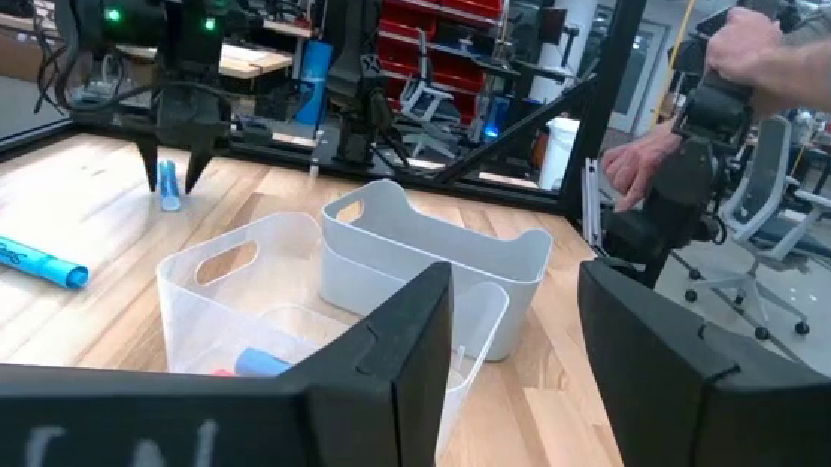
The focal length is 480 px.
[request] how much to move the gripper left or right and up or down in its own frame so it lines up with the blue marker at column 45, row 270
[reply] Move the gripper 33.3 cm to the left and 11.5 cm down.
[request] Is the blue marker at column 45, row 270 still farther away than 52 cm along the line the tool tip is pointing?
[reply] no
